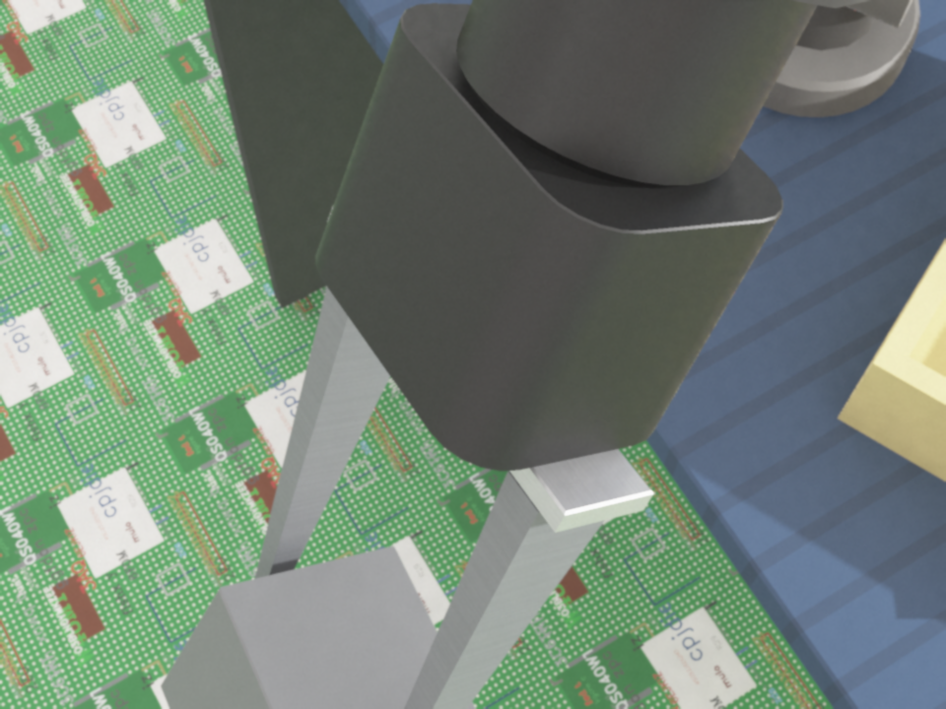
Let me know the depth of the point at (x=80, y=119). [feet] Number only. 6.5
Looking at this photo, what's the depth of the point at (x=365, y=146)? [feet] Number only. 1.0
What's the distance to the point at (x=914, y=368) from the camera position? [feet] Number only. 2.4
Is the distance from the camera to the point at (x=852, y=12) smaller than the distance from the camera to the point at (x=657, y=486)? yep
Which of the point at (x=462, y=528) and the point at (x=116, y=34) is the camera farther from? point at (x=116, y=34)
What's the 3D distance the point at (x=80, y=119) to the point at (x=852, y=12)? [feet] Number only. 4.5
